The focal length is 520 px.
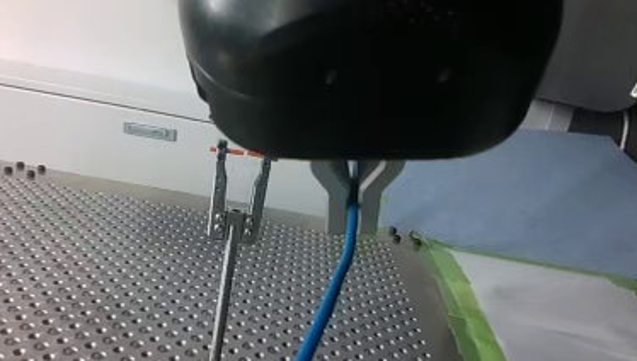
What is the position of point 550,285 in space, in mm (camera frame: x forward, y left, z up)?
(675, -302, -137)

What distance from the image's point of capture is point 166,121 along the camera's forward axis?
1.17m

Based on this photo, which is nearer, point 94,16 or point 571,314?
point 571,314

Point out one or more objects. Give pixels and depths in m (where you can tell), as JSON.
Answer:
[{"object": "blue cable", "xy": [327, 297]}, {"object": "perforated table", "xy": [70, 275], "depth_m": 0.459}, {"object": "clip-topped post", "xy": [225, 309], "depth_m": 0.348}]

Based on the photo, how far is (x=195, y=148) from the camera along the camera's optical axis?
1.18 meters

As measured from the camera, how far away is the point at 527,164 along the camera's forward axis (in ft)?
3.49

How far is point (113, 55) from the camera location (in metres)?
1.36

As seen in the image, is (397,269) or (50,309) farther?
(397,269)

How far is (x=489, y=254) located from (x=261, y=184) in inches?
21.55

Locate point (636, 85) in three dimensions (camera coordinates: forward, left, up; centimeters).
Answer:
(112.4, -67.5, 20.0)

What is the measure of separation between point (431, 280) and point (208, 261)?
0.26 metres

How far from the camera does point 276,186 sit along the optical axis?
120.8 cm

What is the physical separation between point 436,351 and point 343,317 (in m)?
0.09

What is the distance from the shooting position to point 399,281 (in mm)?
585

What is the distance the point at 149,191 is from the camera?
719 millimetres

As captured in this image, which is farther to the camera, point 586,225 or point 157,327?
point 586,225

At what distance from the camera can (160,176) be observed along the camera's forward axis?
3.932 feet

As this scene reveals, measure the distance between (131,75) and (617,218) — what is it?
3.833 feet
